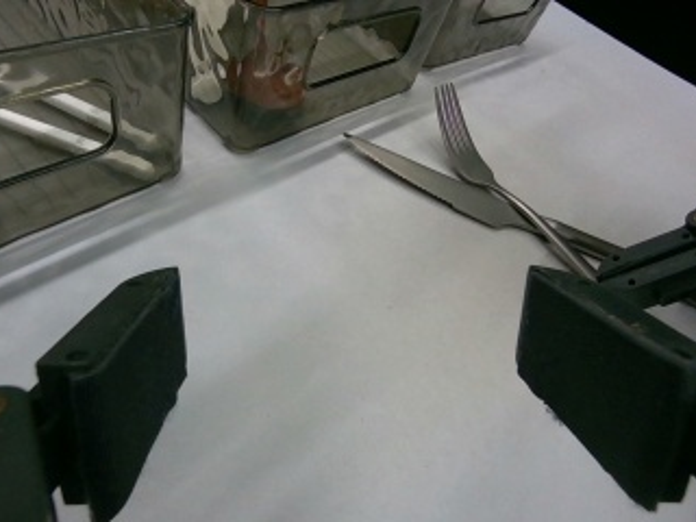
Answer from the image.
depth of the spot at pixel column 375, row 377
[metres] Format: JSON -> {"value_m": 0.188}
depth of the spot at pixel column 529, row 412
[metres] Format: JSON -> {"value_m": 0.201}
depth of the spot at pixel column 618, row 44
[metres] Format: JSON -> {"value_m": 0.498}
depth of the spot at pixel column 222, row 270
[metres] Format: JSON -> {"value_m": 0.195}
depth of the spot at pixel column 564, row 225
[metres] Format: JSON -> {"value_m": 0.277}
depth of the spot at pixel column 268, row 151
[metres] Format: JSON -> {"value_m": 0.247}
